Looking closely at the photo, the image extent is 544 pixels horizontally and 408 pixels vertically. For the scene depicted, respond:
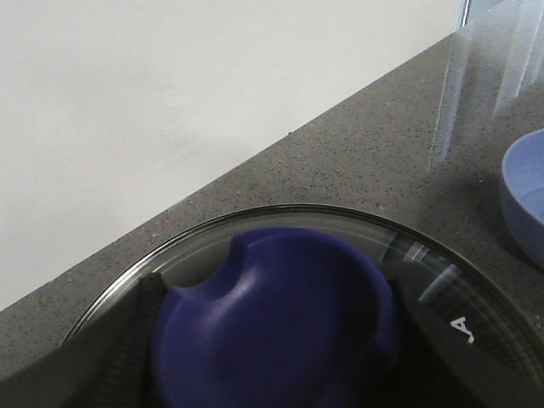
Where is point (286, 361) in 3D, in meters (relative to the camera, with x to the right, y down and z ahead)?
(0.003, 0.042, 0.101)

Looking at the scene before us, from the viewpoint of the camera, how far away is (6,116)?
0.28 meters

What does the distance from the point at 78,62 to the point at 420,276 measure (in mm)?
267

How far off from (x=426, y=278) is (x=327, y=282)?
71 millimetres

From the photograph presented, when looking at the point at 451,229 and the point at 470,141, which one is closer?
the point at 451,229

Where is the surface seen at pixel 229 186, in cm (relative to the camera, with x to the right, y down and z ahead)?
(-4.5, -0.1, 43.4)

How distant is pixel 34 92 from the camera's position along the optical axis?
288 millimetres

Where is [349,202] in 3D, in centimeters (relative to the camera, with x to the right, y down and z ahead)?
(7.4, 1.5, 40.3)

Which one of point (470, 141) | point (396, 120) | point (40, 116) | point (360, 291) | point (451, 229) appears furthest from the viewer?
point (396, 120)

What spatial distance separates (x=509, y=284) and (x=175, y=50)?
1.054 ft

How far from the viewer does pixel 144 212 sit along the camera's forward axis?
401mm

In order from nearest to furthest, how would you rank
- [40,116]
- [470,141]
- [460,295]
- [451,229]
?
1. [460,295]
2. [40,116]
3. [451,229]
4. [470,141]

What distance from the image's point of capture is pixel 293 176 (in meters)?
0.44

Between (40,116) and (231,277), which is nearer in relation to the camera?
(231,277)

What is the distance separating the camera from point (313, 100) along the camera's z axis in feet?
1.64

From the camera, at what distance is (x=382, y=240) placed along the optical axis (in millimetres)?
179

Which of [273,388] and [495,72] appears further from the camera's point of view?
[495,72]

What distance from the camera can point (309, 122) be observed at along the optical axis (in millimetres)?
508

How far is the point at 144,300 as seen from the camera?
98 mm

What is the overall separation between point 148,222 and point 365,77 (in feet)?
1.09

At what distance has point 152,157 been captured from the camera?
37.9cm

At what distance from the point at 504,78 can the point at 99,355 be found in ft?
1.96

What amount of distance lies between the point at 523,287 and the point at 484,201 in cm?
9.2
